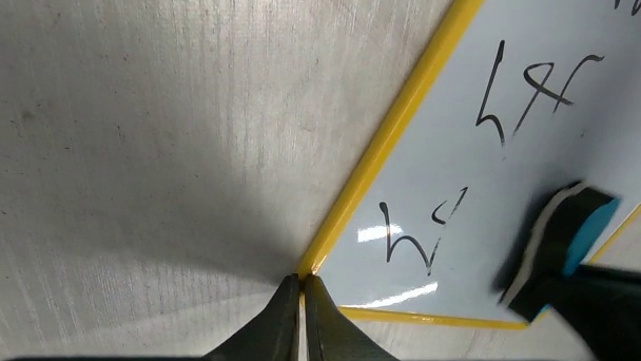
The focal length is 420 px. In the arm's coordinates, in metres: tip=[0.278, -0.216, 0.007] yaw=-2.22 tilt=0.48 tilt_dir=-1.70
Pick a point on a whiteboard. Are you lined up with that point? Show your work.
Whiteboard: at (529, 112)
Where the gripper would land: (299, 280)
Offset right in the image: about 0.091 m
Offset up in the image: about 0.049 m
Image right, in the arm's axes = (cos(yaw), sin(yaw)) = (cos(-2.22), sin(-2.22)) = (-0.605, -0.797)
Image up, in the arm's axes = (-sin(yaw), cos(yaw)) = (0.797, -0.605)
Move = offset right * image right + offset up * image up = 0.091 * (-0.605, -0.797) + 0.049 * (0.797, -0.605) = (-0.016, -0.102) m
New position = tip + move = (0.278, -0.216) + (-0.016, -0.102) = (0.262, -0.318) m
Length of the move = sqrt((-0.016)^2 + (-0.102)^2) = 0.103 m
Lined up (within 0.02 m)? 0.103 >= 0.02, so no
